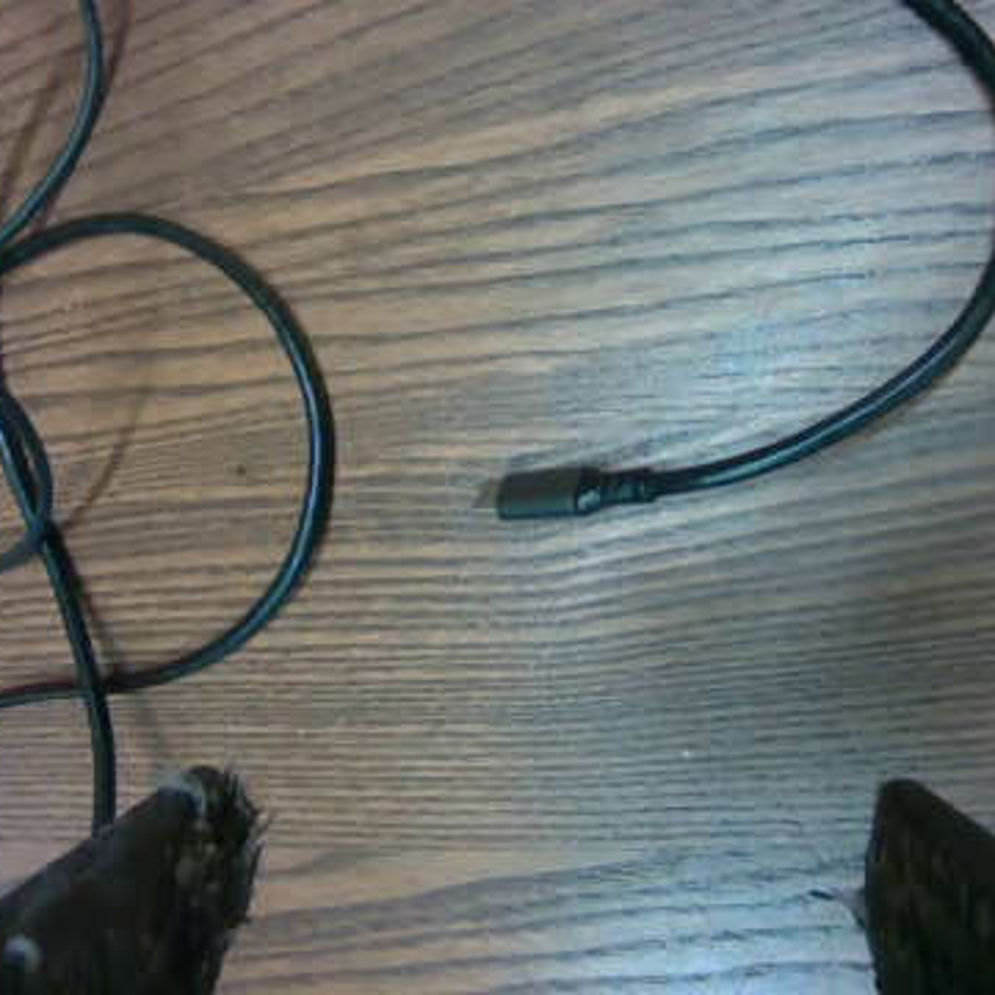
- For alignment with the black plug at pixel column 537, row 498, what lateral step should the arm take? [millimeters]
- Left by 8 mm.
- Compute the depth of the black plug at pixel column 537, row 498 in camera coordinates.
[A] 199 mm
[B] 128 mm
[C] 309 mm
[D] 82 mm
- [A]
